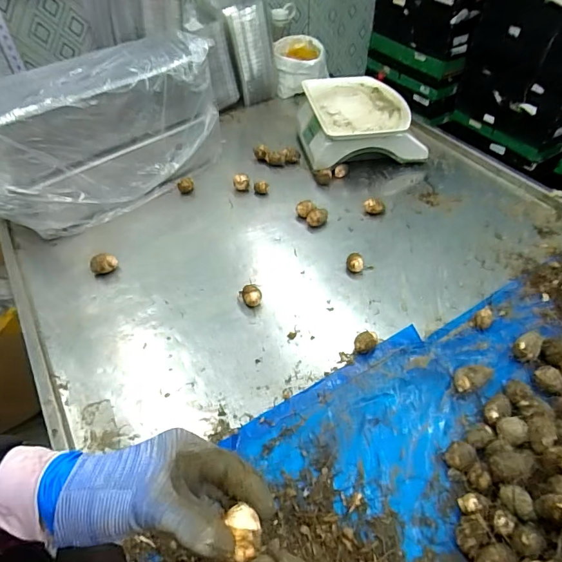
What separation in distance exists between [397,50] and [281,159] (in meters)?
0.834

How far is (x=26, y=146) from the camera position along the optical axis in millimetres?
736

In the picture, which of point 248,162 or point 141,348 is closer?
point 141,348

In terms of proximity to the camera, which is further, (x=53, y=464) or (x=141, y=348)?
(x=141, y=348)

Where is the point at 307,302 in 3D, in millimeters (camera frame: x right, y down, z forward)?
(48, 40, 775)

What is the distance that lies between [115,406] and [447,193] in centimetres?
82.3

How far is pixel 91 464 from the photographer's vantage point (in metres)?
0.307

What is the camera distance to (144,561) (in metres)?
0.503

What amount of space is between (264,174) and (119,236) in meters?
0.372

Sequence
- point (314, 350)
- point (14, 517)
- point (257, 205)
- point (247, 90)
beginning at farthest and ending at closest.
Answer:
point (247, 90) → point (257, 205) → point (314, 350) → point (14, 517)

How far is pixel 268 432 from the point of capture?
0.608 metres

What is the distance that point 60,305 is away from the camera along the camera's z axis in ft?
2.527

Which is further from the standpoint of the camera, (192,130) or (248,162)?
(248,162)

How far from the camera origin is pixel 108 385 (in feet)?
2.178

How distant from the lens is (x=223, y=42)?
3.566 feet

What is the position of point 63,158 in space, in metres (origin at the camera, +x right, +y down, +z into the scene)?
(-0.411, -0.231, 0.798)

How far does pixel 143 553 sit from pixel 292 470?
0.675ft

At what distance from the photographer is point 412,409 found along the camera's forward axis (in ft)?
2.079

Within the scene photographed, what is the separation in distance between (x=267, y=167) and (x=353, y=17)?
85.1 cm

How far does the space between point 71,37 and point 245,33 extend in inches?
19.03

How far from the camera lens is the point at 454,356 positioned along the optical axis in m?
0.694

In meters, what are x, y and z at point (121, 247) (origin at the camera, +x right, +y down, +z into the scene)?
(-0.337, -0.071, 0.892)

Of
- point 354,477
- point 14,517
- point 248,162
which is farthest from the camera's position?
point 248,162
